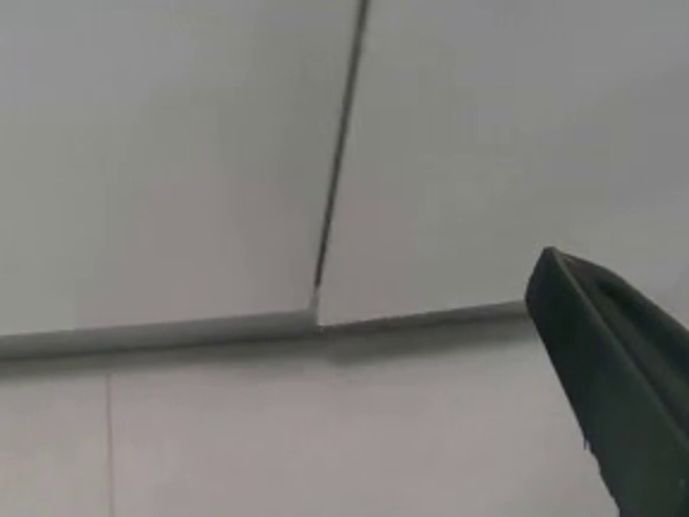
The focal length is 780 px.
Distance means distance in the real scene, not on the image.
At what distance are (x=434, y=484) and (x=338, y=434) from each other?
10.9 centimetres

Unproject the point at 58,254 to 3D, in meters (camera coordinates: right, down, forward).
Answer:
(-0.253, -0.004, 0.670)

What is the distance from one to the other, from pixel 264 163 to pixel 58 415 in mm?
367

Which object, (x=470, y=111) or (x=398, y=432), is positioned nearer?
(x=470, y=111)

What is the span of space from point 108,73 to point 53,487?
426 mm

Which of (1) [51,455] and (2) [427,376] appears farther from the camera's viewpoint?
(2) [427,376]

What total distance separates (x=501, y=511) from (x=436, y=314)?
24.8 centimetres

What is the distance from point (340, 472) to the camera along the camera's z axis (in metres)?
0.812

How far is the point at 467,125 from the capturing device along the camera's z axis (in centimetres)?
68.7

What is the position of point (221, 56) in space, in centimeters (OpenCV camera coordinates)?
(-9.0, -14.6, 57.6)

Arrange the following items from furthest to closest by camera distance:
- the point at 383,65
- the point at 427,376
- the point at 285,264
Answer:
the point at 427,376 → the point at 285,264 → the point at 383,65

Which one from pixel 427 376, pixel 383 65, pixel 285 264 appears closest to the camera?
pixel 383 65

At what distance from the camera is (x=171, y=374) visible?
33.71 inches

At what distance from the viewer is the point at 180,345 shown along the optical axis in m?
0.884

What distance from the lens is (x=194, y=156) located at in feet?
2.080

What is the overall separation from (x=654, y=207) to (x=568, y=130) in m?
0.162

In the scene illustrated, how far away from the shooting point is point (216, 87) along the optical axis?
59.3 cm

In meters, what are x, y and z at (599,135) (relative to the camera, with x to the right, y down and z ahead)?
(0.212, -0.103, 0.735)

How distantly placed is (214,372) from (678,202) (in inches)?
19.38

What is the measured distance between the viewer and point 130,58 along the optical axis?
0.556 m

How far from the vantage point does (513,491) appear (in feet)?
2.738

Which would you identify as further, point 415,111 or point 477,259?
point 477,259

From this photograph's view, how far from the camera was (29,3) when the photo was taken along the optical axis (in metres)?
0.506
